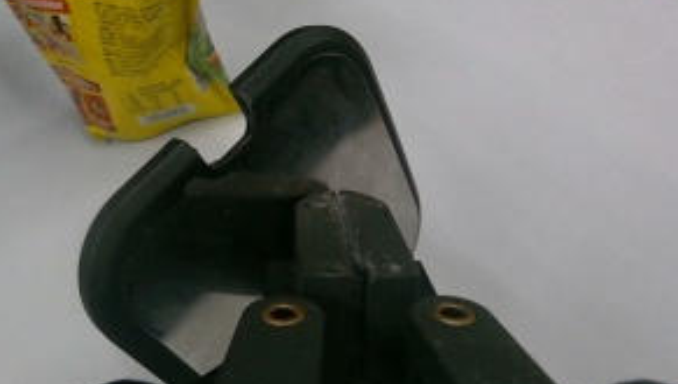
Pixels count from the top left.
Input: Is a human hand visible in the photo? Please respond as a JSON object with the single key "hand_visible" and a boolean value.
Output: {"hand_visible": false}
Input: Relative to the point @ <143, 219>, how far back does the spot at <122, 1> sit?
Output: 12.9 centimetres
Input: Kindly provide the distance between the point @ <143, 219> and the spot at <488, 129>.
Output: 22.3 centimetres
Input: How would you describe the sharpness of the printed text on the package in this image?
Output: Blurred and mostly illegible
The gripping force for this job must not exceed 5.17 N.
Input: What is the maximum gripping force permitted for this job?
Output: The maximum permitted gripping force is 5.17 N.
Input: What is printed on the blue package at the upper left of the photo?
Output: The package is yellow, with small text and pictures.
